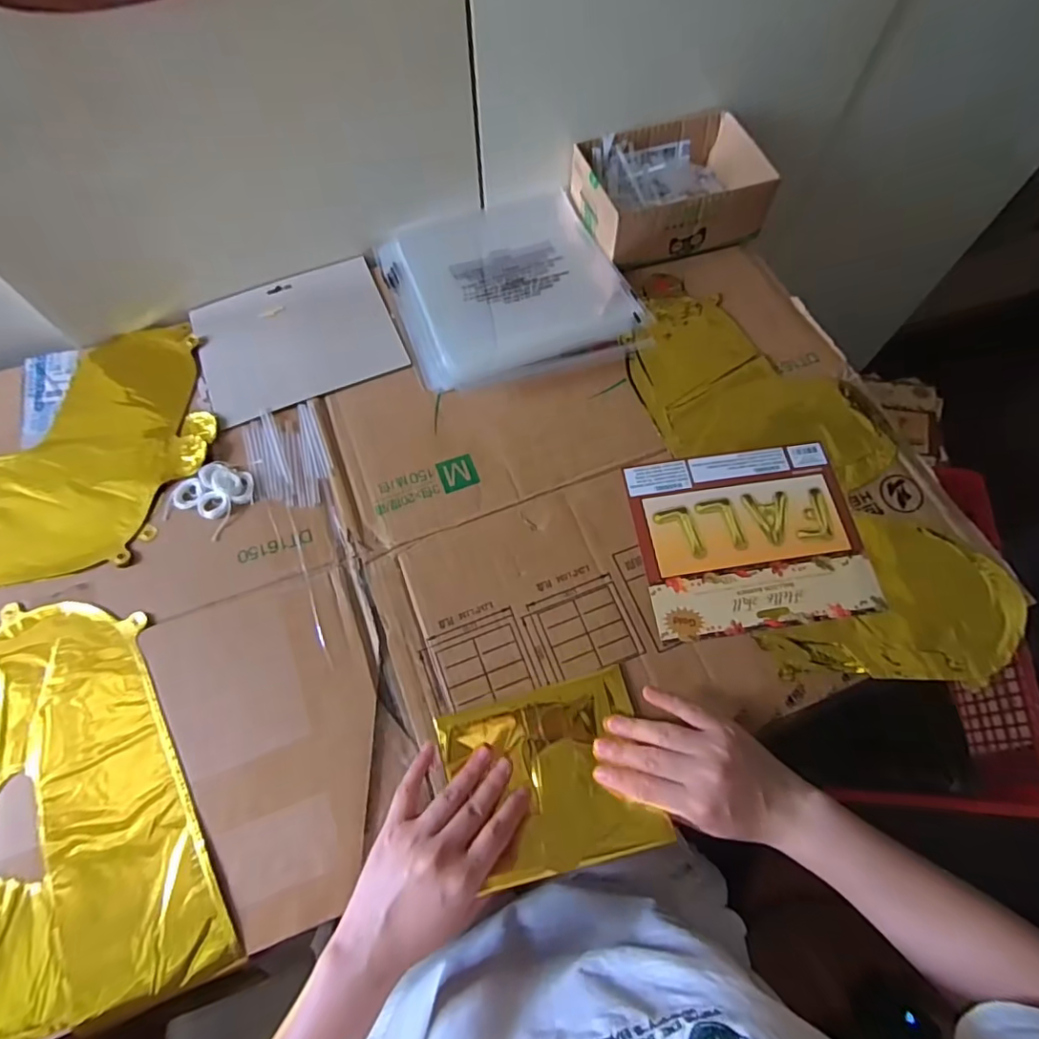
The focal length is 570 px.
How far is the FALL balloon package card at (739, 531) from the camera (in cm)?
49.3
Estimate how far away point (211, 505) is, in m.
0.496
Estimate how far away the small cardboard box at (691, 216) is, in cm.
61.8
